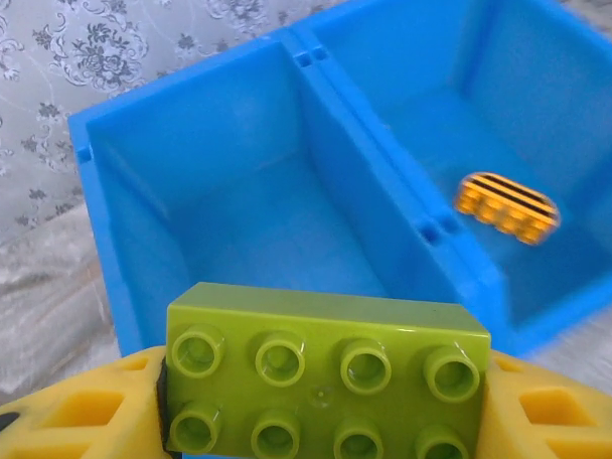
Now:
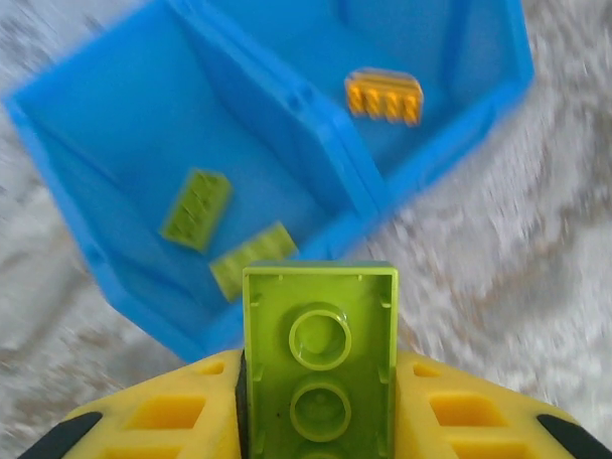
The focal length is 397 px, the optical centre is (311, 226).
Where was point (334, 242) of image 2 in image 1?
hidden
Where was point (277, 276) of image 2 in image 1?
moved
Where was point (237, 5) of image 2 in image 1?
[357, 60]
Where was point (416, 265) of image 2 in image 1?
hidden
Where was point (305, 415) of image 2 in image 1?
moved
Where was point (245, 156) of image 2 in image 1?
[321, 231]
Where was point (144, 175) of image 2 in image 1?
[200, 221]
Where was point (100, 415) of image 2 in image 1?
on the gripper
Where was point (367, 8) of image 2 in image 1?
[503, 96]
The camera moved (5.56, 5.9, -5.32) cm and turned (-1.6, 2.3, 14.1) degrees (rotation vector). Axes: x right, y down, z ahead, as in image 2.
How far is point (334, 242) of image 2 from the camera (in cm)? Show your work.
Match in image 1: hidden, so can't triangulate
Depth ≈ 25.6 cm
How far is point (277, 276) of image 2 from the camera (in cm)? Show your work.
Match in image 1: it moved, so can't triangulate
Depth ≈ 8.4 cm
